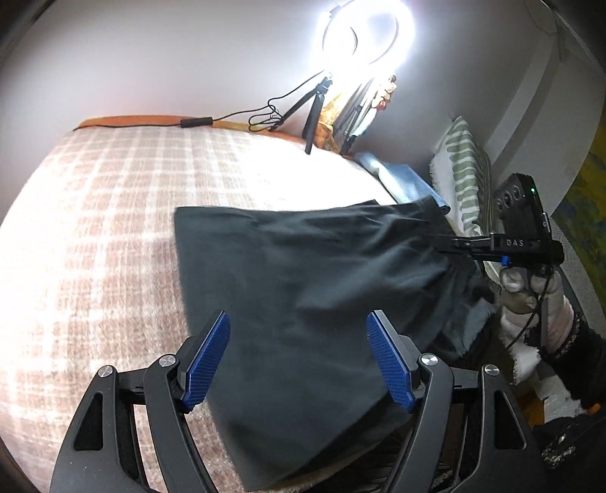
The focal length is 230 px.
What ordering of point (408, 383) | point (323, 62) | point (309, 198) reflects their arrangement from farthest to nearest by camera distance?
1. point (323, 62)
2. point (309, 198)
3. point (408, 383)

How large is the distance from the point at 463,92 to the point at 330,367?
110.5cm

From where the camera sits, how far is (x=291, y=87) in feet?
1.444

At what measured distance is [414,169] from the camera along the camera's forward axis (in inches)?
35.20

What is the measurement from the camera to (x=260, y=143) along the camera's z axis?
42.3 cm

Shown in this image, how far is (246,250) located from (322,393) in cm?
13.3

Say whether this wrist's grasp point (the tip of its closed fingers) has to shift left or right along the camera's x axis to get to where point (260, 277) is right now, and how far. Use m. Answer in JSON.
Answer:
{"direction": "left", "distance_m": 0.032}

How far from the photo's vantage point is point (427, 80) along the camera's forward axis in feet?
1.812

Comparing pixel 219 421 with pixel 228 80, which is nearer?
pixel 219 421

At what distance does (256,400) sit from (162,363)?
77mm

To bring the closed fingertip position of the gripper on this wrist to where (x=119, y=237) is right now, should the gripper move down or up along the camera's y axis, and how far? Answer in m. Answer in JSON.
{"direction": "up", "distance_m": 0.047}

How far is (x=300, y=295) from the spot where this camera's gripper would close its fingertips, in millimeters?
56

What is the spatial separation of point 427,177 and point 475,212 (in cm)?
26.6

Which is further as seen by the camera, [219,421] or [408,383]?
[219,421]

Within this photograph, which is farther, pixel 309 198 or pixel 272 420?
pixel 309 198

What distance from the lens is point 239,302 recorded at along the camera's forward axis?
16.6 cm

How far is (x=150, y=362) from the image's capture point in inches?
4.42

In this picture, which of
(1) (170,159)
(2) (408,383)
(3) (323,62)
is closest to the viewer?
(2) (408,383)

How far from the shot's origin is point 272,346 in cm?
15.0

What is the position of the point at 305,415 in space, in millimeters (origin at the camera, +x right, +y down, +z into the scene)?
(3, 102, 119)

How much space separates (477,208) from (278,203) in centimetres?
85.0

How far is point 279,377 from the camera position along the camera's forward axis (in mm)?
135

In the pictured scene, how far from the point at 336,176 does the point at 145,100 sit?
1.485 feet

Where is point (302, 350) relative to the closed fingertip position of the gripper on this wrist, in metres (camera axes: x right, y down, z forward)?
(0.002, 0.035, 0.023)

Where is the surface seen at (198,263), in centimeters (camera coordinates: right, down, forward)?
(-8.2, 1.0, 17.7)

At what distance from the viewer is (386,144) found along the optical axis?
0.737 m

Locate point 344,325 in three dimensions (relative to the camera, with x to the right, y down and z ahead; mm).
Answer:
(36, 59, 176)
